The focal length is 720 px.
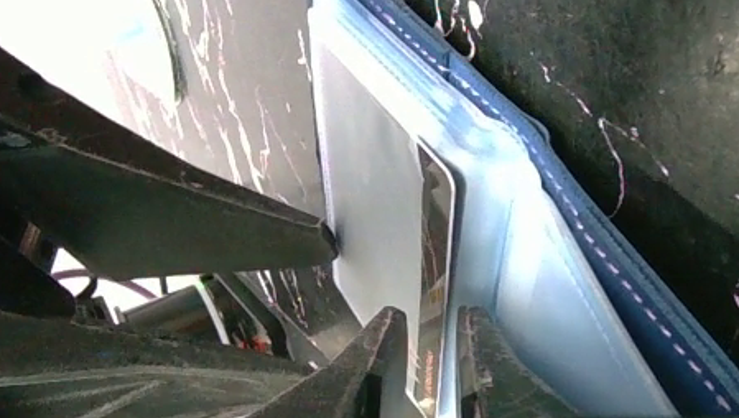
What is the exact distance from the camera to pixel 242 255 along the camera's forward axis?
203 millimetres

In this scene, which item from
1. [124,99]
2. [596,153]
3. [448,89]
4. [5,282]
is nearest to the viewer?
[596,153]

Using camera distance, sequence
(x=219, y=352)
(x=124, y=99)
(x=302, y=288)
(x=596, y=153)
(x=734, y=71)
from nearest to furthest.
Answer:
(x=734, y=71) < (x=596, y=153) < (x=219, y=352) < (x=302, y=288) < (x=124, y=99)

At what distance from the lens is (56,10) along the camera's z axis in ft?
2.185

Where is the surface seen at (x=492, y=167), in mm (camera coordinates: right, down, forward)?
(21, -7, 120)

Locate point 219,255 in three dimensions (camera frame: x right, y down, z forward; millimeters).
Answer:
(-40, 13, 203)

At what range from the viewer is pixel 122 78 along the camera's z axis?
1.892 feet

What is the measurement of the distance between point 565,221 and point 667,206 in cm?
1.7

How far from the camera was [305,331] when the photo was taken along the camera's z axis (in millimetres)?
329

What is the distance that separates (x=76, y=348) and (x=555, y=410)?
0.107m

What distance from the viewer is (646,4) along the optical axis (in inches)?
3.59

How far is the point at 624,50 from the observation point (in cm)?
9.7

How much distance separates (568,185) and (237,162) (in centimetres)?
23.5

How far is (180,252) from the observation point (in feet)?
0.665

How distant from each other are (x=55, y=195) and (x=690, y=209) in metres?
0.152

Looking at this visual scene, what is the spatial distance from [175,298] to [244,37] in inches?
9.68

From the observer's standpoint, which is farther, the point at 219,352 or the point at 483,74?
the point at 219,352

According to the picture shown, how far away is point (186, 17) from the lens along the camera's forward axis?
0.322m

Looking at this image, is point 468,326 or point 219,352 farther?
point 219,352

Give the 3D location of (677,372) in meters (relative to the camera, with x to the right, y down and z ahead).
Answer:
(0.044, 0.023, 0.096)

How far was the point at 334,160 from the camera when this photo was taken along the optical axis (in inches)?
6.98

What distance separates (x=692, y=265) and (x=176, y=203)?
129 mm

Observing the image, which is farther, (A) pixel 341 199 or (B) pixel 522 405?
(A) pixel 341 199
